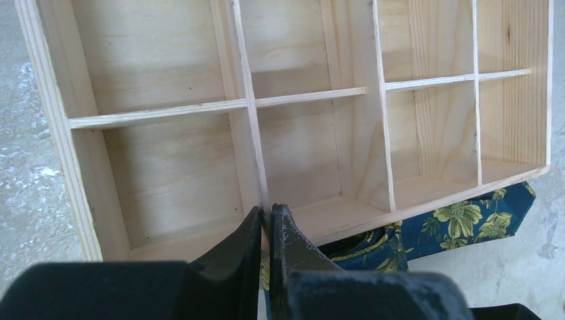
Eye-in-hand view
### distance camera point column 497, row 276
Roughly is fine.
29 centimeters.

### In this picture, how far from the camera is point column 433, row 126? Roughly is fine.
22 centimeters.

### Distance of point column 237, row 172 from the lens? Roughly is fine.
19 centimeters.

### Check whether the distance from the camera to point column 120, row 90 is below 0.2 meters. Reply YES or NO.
YES.

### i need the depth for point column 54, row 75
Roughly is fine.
11 centimeters.

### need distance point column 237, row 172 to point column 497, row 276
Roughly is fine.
30 centimeters.

